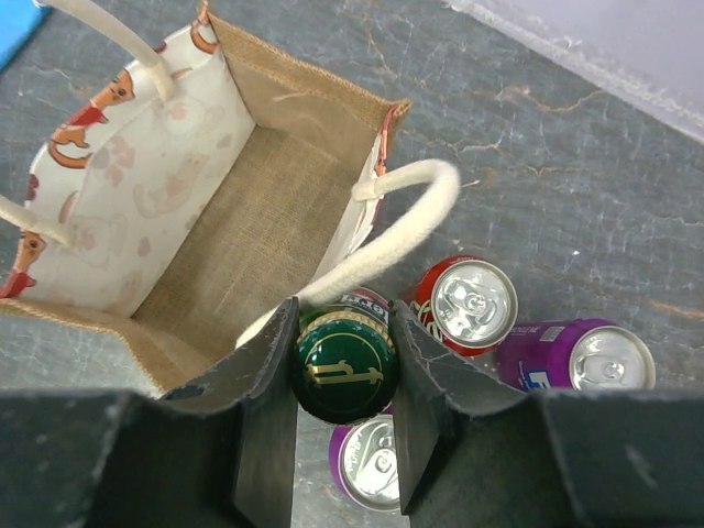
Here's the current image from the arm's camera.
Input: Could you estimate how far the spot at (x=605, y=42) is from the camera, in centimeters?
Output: Roughly 38.3cm.
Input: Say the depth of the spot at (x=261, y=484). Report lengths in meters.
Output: Around 0.080m.
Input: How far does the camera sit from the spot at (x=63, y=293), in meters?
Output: Close to 0.251m.
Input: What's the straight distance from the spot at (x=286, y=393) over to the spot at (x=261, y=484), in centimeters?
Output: Around 3.1cm, point to point.
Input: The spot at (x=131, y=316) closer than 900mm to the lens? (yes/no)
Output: yes
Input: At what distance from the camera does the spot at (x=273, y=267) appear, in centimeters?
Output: It's roughly 37.2cm from the lens.
